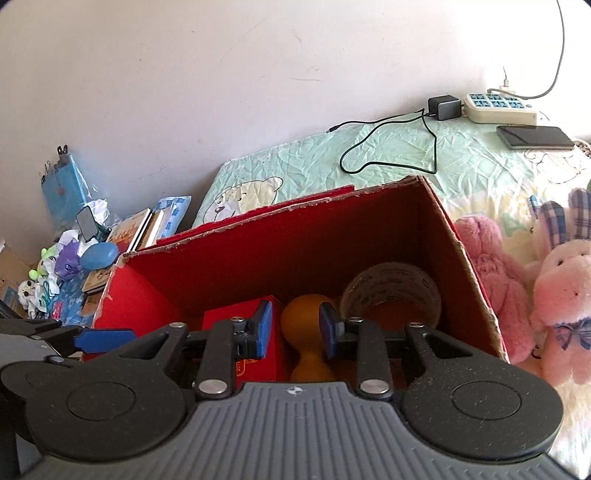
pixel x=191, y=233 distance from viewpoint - 23.4 cm.
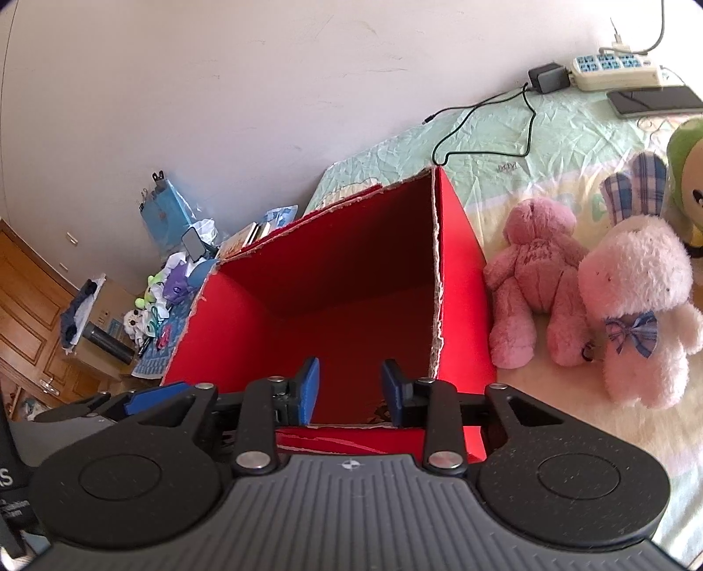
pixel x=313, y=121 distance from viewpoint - 63.8 cm.
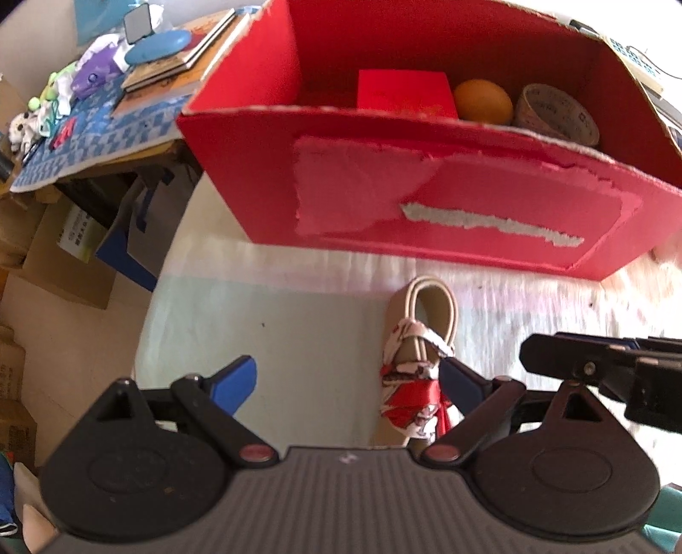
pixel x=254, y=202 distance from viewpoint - 17.9 cm.
